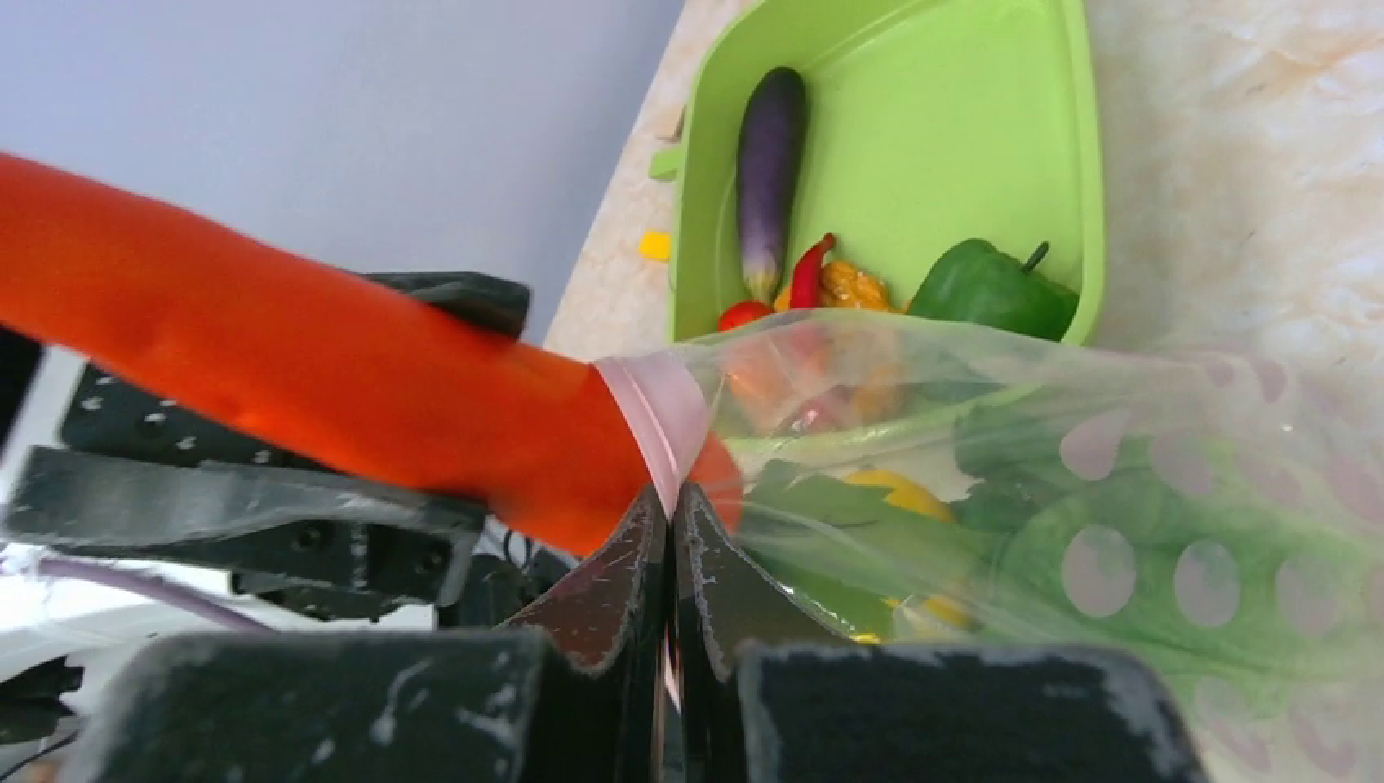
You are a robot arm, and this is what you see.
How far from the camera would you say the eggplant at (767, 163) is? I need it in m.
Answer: 0.537
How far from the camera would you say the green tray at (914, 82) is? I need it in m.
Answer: 0.506
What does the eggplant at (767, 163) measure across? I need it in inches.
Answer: 1.8
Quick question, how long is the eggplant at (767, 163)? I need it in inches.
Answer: 7.0
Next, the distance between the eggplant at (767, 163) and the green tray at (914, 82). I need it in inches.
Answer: 4.7
